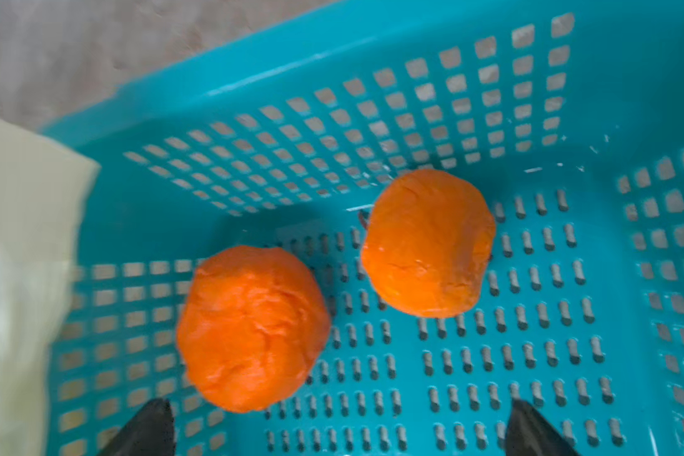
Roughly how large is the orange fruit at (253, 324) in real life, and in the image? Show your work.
Physical span ≈ 6.8 cm
Edges: (182, 356), (322, 295)
Span in the image = √((322 - 182)² + (356 - 295)²) = 153 px
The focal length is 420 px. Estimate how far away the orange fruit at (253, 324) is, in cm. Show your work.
Depth = focal length × physical span / span in the image = 420 × 6.8 / 153 = 18.7 cm
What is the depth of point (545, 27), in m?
0.120
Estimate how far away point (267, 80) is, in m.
0.136
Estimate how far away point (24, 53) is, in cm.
36.2
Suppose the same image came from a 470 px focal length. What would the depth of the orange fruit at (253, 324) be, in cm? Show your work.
Depth = focal length × physical span / span in the image = 470 × 6.8 / 153 = 20.9 cm
